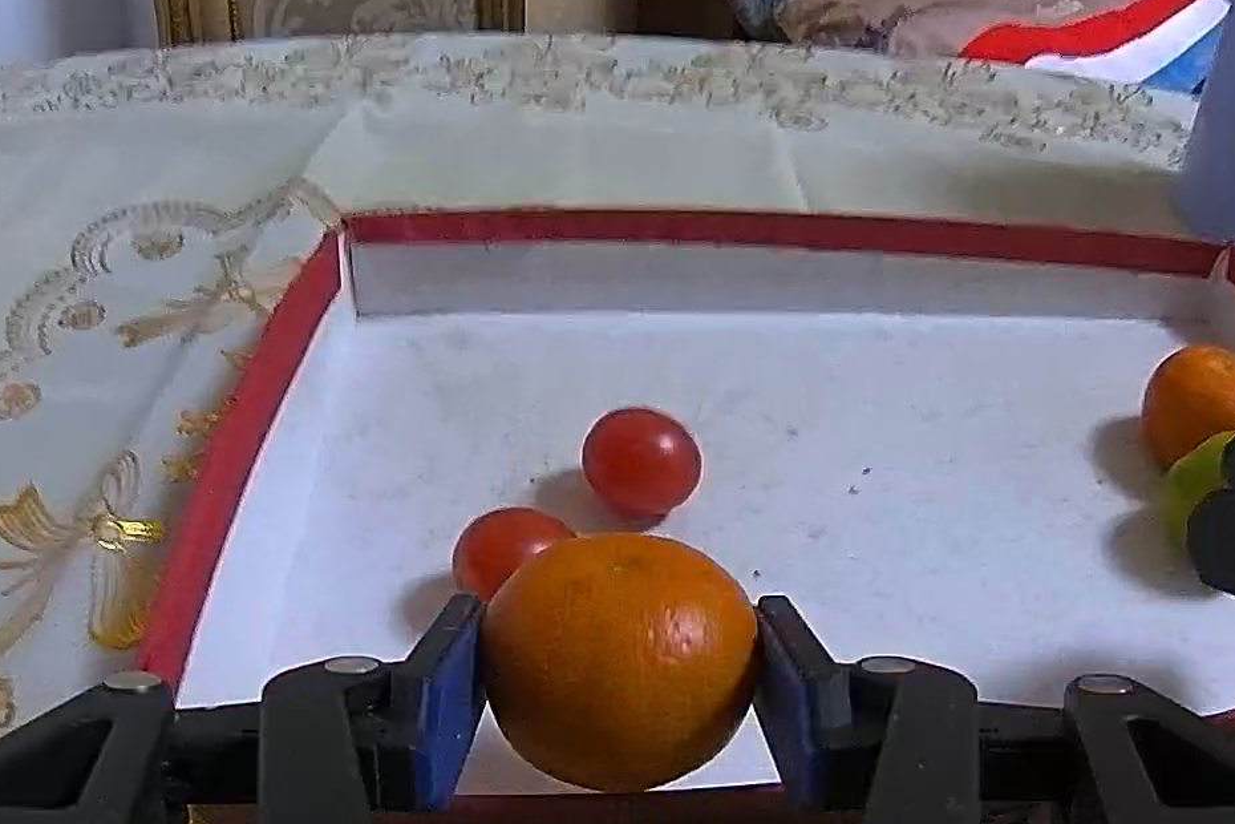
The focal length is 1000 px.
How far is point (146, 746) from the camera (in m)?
0.081
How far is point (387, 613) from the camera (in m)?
0.215
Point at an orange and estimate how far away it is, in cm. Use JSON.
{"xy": [623, 659], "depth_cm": 12.6}
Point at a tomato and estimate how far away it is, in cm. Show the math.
Location: (643, 463)
Edges: (598, 418), (680, 504)
Apparent span = √((680 − 598)² + (504 − 418)²) = 119 px
Physical span ≈ 2.8 cm
Distance = focal length × physical span / apparent span = 1000 × 2.8 / 119 = 23.5 cm
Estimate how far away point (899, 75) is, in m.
0.578
